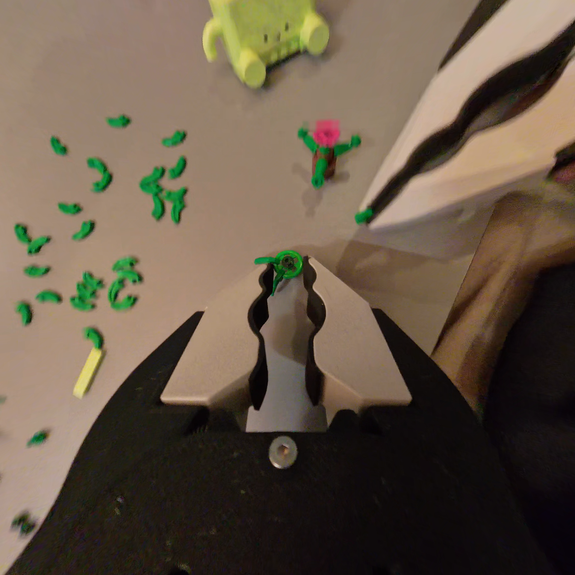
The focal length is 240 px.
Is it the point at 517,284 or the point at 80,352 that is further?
the point at 80,352

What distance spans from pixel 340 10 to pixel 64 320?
1.021 ft

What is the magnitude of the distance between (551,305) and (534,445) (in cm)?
7.8

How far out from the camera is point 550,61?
3.55 inches

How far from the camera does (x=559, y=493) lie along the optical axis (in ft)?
0.38

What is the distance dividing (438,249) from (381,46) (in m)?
0.16

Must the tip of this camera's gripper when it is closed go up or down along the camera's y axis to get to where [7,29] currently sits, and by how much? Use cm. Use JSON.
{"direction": "up", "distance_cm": 21.6}

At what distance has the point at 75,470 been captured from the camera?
51mm

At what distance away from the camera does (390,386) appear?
6.7 centimetres

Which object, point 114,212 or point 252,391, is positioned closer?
point 252,391

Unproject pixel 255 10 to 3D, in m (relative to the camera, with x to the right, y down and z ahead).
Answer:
(-0.019, -0.169, 0.147)

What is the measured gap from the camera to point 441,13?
0.572 feet

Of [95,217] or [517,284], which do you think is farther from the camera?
[95,217]

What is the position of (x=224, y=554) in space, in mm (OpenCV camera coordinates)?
(-10, 42, 38)

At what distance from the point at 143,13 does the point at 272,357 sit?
0.30 meters

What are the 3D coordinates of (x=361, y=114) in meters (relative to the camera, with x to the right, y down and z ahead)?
(0.052, -0.124, 0.172)

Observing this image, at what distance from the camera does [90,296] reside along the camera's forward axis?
17.5 cm

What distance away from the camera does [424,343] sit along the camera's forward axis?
5.91 inches

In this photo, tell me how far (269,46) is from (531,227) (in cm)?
21.1

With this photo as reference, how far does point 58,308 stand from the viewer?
0.588 feet

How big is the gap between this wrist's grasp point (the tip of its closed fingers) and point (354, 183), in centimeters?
7.5

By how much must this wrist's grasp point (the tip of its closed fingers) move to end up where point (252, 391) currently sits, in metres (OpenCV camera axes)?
(-0.010, 0.045, -0.082)

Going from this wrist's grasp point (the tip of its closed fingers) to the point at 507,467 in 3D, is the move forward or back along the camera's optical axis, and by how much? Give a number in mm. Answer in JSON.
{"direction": "back", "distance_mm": 21}

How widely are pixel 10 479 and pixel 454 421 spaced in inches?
10.95

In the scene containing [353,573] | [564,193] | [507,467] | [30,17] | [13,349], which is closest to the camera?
[353,573]

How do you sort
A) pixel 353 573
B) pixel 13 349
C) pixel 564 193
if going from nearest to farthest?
1. pixel 353 573
2. pixel 564 193
3. pixel 13 349

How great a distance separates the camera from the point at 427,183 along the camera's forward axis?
0.10 m
